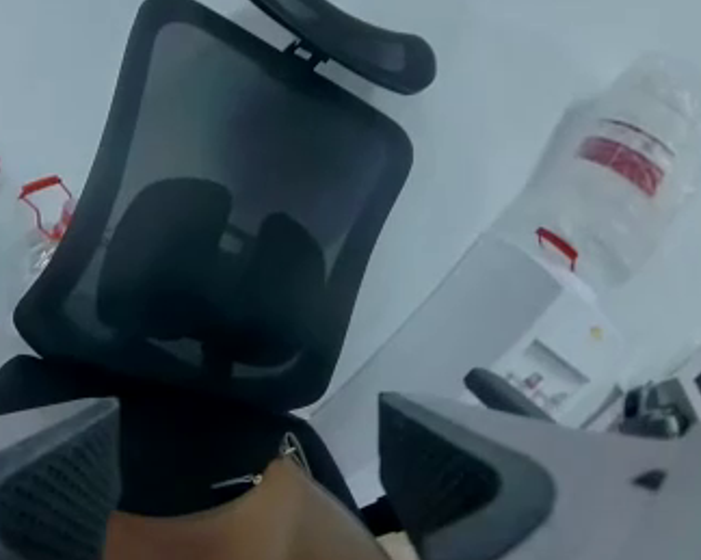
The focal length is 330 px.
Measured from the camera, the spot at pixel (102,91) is 44 cm away.
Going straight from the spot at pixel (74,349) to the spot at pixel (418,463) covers 46 cm.
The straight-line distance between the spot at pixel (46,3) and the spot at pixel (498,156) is 103 cm.
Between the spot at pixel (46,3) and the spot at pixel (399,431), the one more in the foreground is the spot at pixel (399,431).
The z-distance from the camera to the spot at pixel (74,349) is 33 cm.
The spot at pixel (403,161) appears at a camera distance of 61 cm.
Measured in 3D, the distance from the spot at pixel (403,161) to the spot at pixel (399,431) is 59 cm.
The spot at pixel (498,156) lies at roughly 68 cm from the camera.
